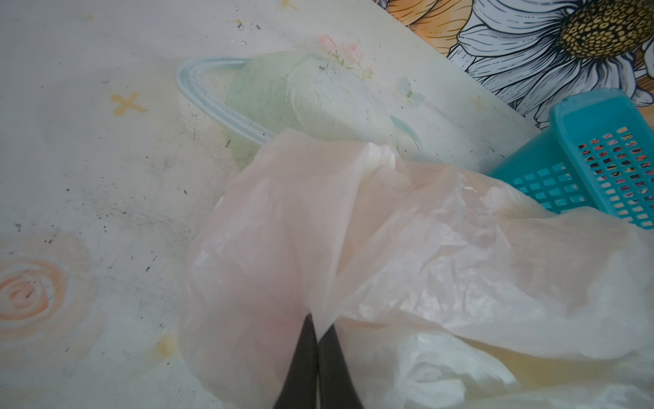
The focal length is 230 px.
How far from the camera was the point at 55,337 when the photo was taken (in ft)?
0.431

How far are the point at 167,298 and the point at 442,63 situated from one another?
1.527ft

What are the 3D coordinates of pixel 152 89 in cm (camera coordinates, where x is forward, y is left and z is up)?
(19.4, 14.0, 8.5)

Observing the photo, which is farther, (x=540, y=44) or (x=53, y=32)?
(x=540, y=44)

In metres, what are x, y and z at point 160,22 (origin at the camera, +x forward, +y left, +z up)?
(0.216, 0.148, 0.153)

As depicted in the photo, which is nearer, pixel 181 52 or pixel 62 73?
pixel 62 73

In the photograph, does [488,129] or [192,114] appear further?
[488,129]

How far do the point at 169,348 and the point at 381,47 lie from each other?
1.285 feet

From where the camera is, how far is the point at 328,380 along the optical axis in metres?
0.061

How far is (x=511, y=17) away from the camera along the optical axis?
34.3 centimetres

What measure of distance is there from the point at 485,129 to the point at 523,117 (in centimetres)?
13.4

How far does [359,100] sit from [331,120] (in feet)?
0.177

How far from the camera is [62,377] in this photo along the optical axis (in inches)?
5.04

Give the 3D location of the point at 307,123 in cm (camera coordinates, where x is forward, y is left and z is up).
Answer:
(24.1, 1.2, 7.2)

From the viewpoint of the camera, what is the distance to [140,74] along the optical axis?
194mm

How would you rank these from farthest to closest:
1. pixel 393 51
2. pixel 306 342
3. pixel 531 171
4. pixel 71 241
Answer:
pixel 393 51 → pixel 531 171 → pixel 71 241 → pixel 306 342

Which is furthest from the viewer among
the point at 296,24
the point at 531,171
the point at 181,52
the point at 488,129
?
the point at 488,129

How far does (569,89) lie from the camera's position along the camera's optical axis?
0.390 m

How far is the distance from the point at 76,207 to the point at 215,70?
5.98 inches

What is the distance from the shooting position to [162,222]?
0.549ft

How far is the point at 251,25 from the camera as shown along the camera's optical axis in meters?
0.255

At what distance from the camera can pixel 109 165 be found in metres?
0.166

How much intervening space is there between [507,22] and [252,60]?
15.40 inches
